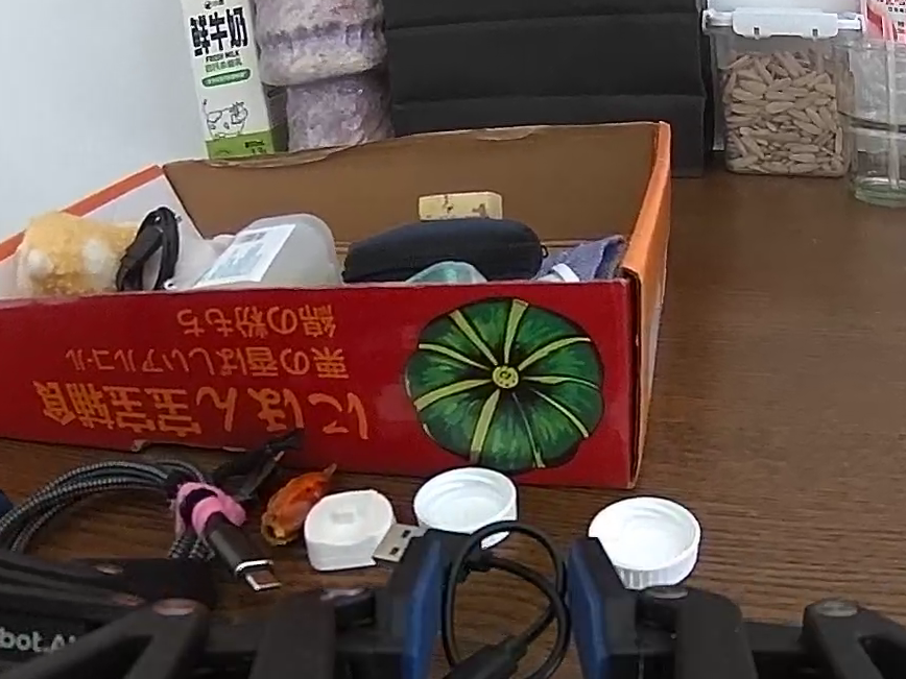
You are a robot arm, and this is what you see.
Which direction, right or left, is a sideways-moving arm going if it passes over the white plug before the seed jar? right
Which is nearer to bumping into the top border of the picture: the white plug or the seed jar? the seed jar
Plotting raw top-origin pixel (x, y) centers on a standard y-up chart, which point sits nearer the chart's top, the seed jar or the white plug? the white plug
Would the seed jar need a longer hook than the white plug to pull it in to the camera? yes
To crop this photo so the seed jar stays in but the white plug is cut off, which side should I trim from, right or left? left
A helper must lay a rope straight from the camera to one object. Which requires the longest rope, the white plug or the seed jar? the seed jar
